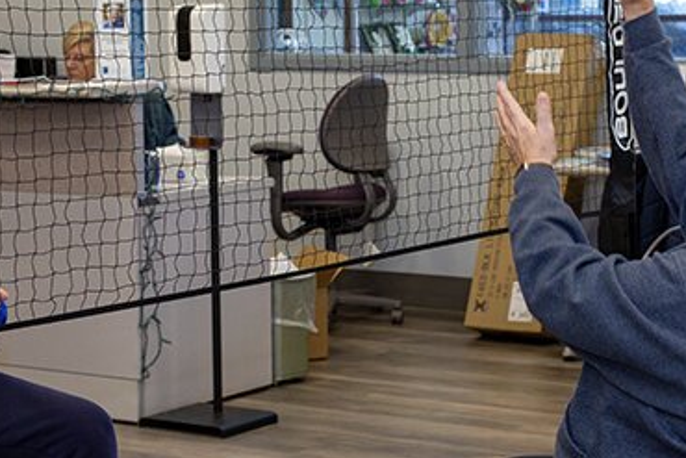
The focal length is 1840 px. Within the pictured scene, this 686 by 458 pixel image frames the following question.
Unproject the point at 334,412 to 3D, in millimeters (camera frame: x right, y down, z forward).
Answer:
(-27, 597, 6021)

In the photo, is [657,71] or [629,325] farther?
[657,71]

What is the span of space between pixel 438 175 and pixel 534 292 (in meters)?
5.35

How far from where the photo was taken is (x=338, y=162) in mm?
7246

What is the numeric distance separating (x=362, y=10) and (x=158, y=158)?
2.44m

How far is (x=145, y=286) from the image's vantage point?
5.78 meters

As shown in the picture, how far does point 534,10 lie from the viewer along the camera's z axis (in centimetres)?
790

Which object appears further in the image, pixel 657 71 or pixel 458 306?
pixel 458 306

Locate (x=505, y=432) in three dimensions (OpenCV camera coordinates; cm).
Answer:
(50, 63, 571)

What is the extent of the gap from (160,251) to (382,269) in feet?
7.95

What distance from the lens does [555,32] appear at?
7.79 meters

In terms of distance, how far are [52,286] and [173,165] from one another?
0.58 meters

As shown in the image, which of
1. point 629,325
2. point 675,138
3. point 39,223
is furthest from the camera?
point 39,223

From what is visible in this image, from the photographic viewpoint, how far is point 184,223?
19.5 feet

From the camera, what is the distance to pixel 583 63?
748cm

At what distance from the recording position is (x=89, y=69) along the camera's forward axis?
5978 mm

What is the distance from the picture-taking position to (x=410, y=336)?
736 centimetres

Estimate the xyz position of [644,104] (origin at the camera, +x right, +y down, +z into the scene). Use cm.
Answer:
(55, -23, 334)

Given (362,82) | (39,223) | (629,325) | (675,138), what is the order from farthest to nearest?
(362,82), (39,223), (675,138), (629,325)

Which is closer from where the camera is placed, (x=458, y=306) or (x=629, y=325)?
(x=629, y=325)

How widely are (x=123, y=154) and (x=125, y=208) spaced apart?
17 cm

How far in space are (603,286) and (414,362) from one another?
4.31 meters

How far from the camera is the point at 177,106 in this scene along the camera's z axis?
7828 millimetres
